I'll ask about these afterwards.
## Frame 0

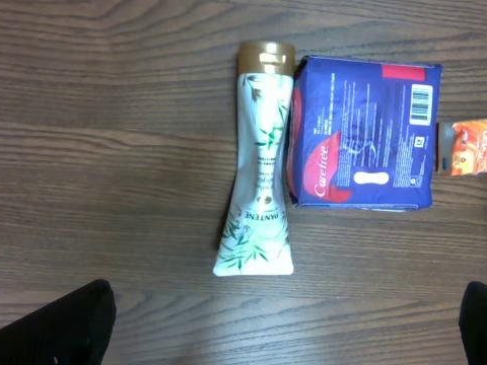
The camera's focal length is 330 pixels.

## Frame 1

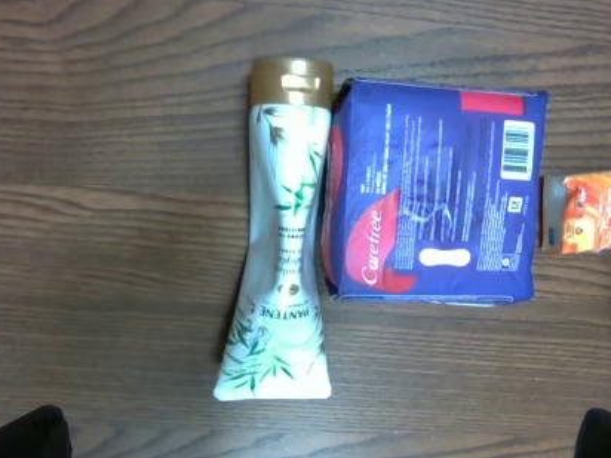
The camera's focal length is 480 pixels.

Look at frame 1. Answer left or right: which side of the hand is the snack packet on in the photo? right
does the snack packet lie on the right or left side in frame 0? right
